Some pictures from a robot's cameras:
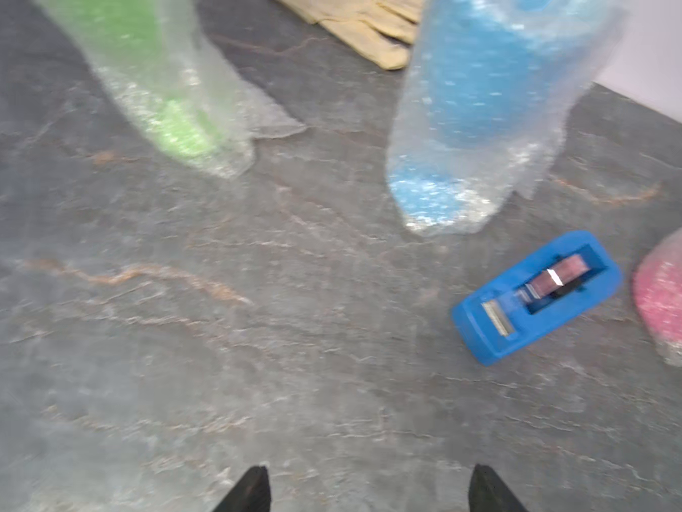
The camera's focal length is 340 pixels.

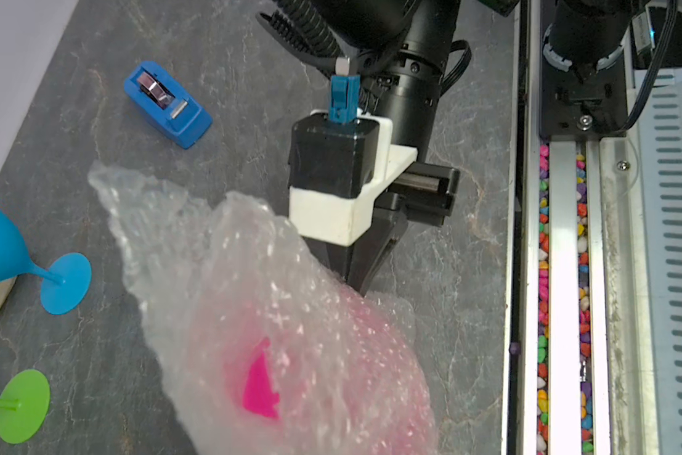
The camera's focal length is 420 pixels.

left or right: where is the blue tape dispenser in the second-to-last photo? Right
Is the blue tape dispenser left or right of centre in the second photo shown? Left
